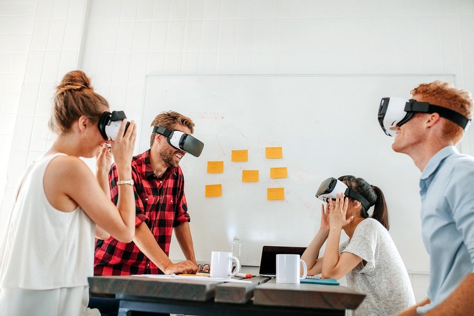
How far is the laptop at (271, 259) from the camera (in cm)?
236.3
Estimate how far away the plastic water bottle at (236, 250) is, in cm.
263.6
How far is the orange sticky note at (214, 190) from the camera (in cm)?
275.9
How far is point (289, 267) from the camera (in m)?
1.326
